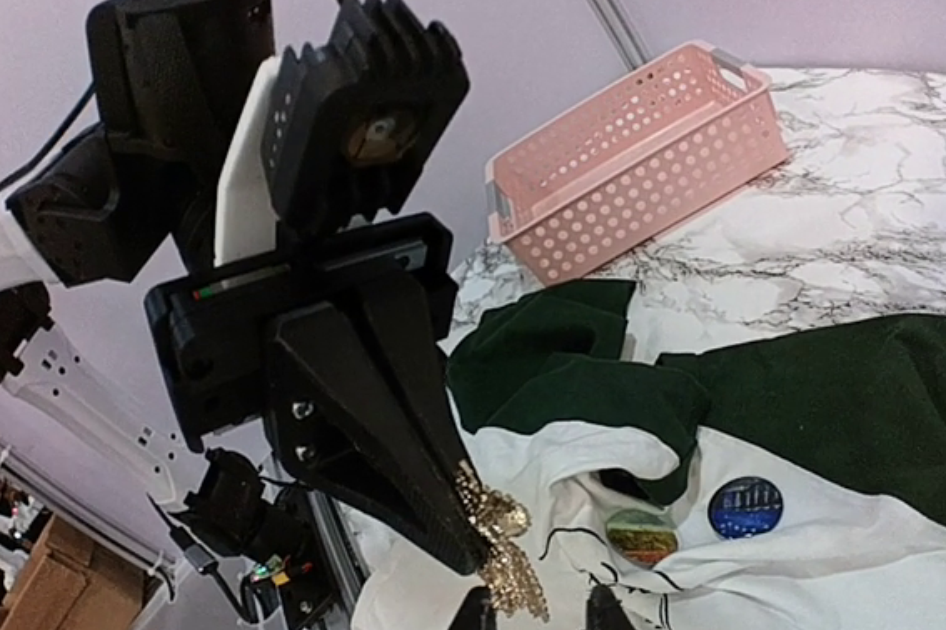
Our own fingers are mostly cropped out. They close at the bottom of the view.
Does the pink basket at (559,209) appear on the left or right relative to the tool tip?
Right
how far till the fingertips are even with the gold brooch
[mm] A rough figure will do. Spell it out.
Thirty-three millimetres
How much farther forward along the gripper's axis is the blue round badge than the fingertips? [mm] A rough figure will do. Spell it out.
One hundred sixty millimetres
